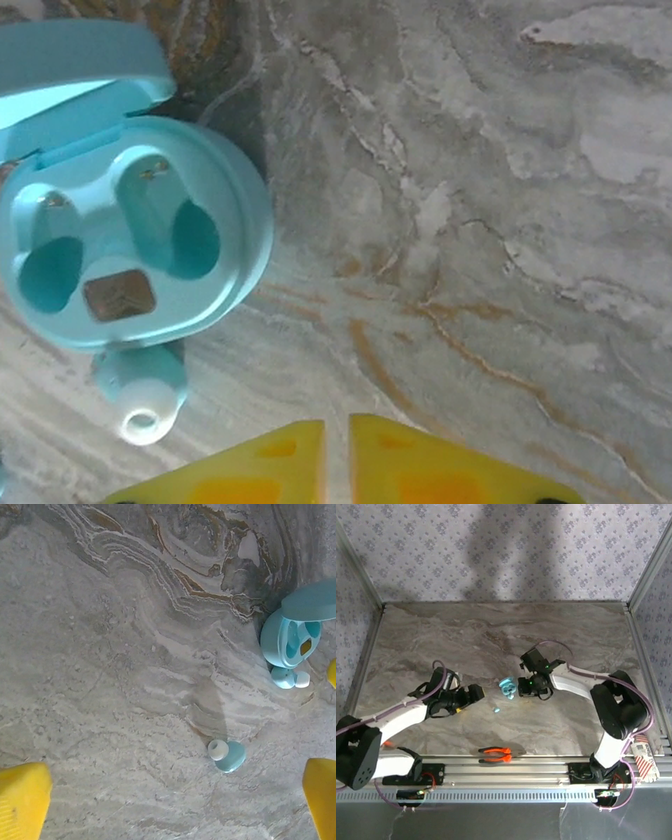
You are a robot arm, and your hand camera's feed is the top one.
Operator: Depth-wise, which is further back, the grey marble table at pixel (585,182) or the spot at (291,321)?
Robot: spot at (291,321)
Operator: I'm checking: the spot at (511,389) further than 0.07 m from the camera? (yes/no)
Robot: Yes.
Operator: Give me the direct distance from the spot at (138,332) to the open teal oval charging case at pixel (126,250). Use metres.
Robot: 0.015
